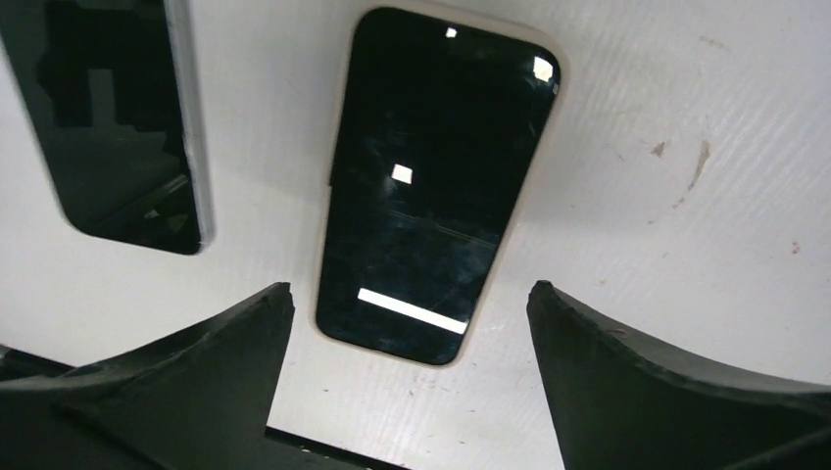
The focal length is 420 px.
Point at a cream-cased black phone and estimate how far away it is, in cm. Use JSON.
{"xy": [436, 187], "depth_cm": 16.1}
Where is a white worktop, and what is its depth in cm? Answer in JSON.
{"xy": [686, 225], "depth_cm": 16.5}
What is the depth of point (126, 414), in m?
0.061
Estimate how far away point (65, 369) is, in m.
0.260
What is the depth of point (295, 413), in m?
0.253
